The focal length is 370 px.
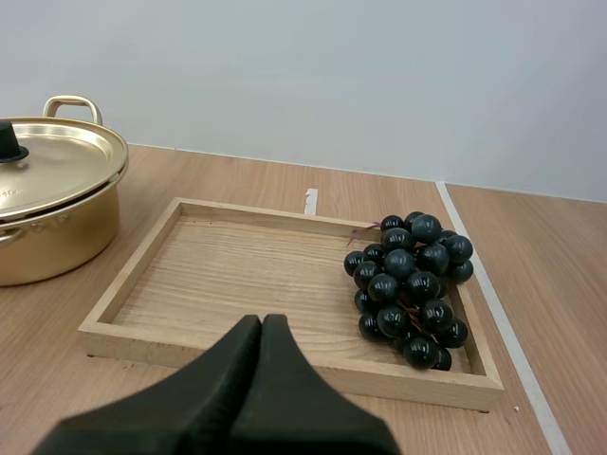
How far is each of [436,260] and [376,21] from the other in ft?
0.879

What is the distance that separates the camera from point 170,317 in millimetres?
254

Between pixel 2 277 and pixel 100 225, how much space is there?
0.072 metres

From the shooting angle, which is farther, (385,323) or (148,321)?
(148,321)

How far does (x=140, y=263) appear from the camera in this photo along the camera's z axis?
27.8cm

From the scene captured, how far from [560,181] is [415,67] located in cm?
24.4

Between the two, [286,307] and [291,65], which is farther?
[291,65]

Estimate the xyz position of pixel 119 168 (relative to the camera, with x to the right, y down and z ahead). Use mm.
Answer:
(-145, -49, 285)

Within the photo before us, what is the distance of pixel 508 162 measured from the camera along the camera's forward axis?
45.7cm

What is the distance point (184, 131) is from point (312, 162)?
16.8 cm

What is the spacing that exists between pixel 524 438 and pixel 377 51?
368mm

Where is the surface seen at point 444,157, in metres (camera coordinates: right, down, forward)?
(0.174, -0.092, 0.461)

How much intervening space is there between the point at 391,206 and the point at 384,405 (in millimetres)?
242

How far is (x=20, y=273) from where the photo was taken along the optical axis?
26.2 cm

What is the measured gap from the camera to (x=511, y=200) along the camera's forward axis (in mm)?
460

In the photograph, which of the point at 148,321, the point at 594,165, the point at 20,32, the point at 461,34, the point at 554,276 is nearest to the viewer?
the point at 148,321

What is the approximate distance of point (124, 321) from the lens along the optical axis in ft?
0.812

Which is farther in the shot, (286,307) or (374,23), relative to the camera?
(374,23)

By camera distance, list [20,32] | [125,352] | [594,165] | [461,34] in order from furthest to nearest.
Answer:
[594,165] → [20,32] → [461,34] → [125,352]

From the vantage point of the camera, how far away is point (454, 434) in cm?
21.6

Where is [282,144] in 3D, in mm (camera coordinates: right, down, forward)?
(-30, -110, 468)

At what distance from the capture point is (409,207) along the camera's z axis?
0.422 m

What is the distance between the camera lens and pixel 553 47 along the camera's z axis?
14.93 inches
